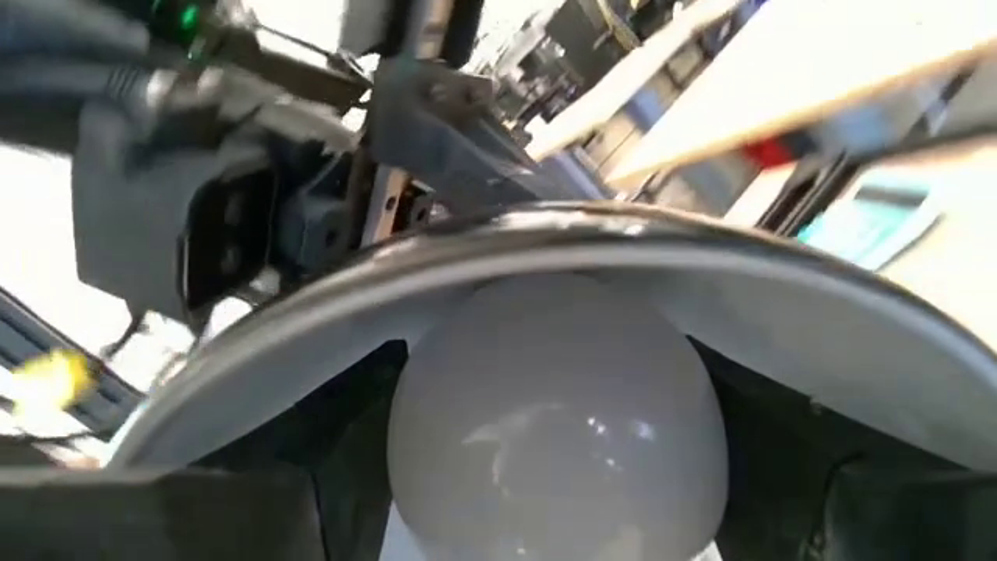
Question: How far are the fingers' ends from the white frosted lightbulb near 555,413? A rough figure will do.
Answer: 0.03 m, roughly.

